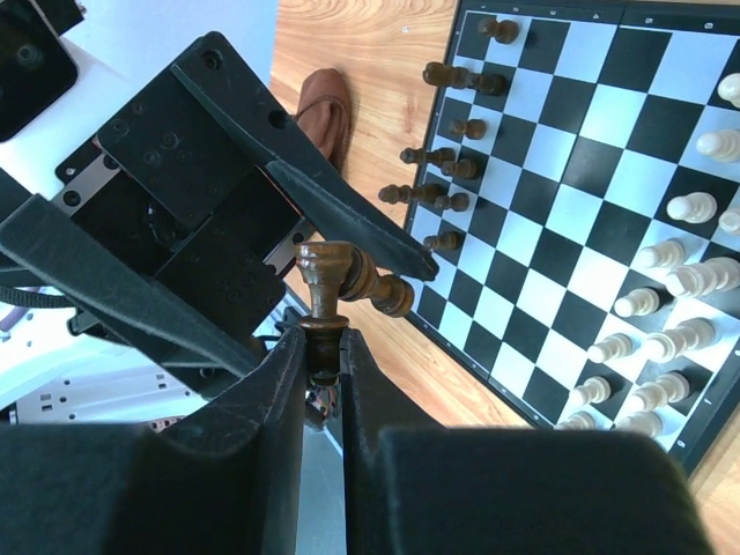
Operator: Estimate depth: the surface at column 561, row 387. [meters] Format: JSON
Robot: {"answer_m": 0.351}
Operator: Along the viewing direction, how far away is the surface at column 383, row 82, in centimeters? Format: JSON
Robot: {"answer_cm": 49.8}
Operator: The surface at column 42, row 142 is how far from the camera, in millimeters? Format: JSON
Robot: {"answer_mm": 173}
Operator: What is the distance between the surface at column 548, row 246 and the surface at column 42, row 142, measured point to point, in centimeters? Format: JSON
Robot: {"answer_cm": 29.9}
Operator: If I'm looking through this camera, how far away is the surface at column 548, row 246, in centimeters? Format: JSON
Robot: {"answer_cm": 34.7}
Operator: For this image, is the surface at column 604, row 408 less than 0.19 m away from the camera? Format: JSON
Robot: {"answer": false}
